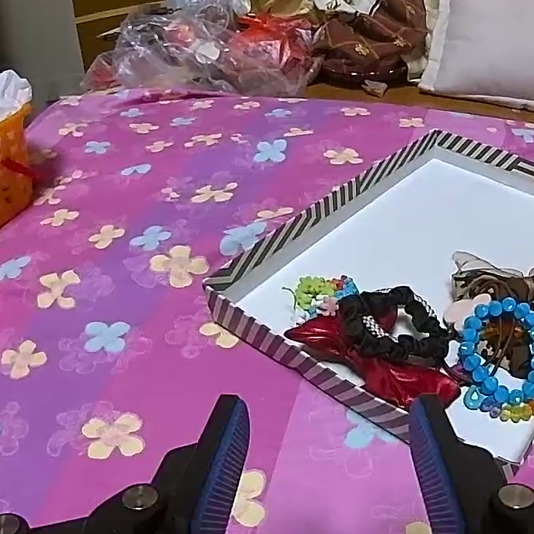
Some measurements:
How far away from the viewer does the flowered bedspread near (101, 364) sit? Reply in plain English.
Looks like 30.1 cm.
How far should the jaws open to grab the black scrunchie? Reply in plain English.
It measures about 6.3 cm.
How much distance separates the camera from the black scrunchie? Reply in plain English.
Somewhere near 27.6 cm.
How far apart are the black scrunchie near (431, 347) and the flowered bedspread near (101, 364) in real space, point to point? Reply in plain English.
They're about 22.2 cm apart.
